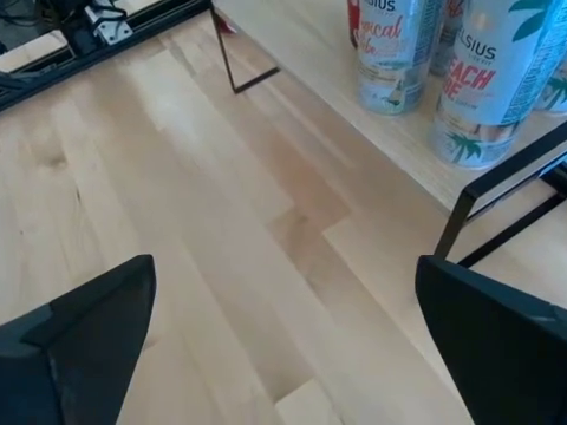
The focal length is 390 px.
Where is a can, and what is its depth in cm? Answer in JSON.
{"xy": [517, 33], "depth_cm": 19.4}
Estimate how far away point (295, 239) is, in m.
0.446
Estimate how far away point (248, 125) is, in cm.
55.7
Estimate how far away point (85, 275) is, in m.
0.469
